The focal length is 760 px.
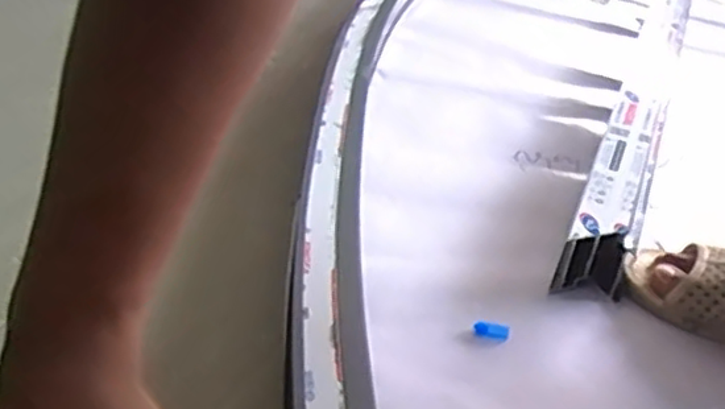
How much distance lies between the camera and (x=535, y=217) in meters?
0.77

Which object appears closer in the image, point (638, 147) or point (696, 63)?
point (638, 147)

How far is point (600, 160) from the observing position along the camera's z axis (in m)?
0.74

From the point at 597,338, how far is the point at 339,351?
240 mm

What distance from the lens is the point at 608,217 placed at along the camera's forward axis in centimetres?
66.5

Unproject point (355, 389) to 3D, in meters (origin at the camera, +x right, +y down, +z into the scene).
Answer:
(-0.005, 0.116, 0.479)

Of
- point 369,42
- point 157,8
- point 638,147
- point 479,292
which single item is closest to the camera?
point 157,8

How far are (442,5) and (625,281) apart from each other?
2.493 feet

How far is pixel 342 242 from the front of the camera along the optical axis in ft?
1.96

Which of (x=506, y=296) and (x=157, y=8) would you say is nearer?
(x=157, y=8)

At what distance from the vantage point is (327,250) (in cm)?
58.1

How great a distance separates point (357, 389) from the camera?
0.48 meters

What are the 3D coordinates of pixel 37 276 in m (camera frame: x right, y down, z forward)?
(-0.121, 0.027, 0.285)

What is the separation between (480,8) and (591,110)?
1.320 feet

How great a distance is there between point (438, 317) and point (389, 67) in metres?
0.52

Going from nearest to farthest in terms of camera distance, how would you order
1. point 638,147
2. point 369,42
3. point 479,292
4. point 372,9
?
point 479,292
point 638,147
point 369,42
point 372,9

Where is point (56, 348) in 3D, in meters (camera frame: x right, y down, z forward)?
(-0.109, 0.051, 0.271)

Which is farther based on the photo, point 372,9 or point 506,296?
point 372,9

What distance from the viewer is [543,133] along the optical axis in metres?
0.92

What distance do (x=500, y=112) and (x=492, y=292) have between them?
0.38m

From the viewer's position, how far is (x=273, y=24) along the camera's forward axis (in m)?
0.34

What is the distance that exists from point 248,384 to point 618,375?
0.28 meters

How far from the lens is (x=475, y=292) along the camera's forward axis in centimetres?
65.0
